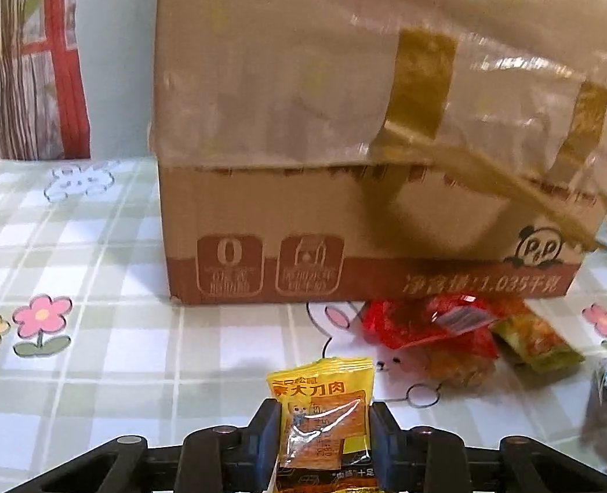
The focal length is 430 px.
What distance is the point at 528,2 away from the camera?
163 millimetres

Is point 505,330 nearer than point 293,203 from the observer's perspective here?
No

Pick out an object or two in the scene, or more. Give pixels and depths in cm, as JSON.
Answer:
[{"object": "yellow packet", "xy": [324, 435], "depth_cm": 13.3}]

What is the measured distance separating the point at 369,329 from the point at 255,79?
0.151 meters

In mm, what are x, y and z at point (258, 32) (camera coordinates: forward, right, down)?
(167, -19, -91)

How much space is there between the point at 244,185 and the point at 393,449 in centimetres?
14.7

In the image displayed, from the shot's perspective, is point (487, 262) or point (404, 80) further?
point (487, 262)

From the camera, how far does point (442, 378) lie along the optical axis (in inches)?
8.83

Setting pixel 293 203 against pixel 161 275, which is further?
pixel 161 275

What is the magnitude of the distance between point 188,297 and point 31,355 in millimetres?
101

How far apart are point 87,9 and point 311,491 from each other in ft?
3.595

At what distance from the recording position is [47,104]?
1.842 feet

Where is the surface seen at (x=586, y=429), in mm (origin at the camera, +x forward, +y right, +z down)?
(198, 168, 102)

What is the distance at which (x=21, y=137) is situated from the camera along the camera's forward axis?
0.514 meters

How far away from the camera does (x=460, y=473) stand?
7.4 centimetres

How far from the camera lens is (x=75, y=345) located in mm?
217

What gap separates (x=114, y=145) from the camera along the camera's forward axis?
3.561 ft

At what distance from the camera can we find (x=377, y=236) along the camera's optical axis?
0.238 m
